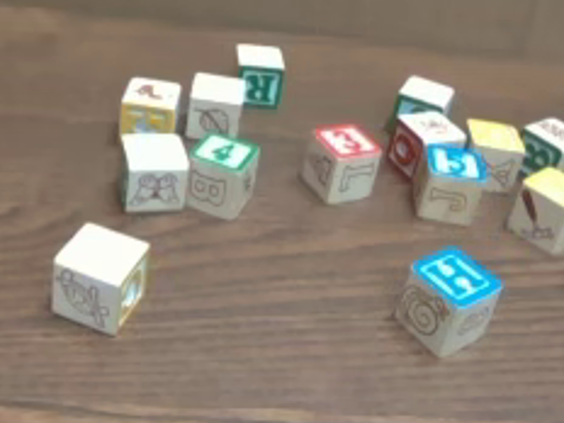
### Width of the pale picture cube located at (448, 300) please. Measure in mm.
About 39 mm, judging by the image.

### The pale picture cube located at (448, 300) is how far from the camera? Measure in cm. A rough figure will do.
About 33 cm from the camera.

